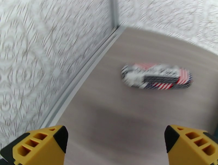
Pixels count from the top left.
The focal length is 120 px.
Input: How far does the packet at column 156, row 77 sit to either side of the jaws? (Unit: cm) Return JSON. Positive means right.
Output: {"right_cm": 8}
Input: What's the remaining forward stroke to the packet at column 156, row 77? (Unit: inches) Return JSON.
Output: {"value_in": 5}
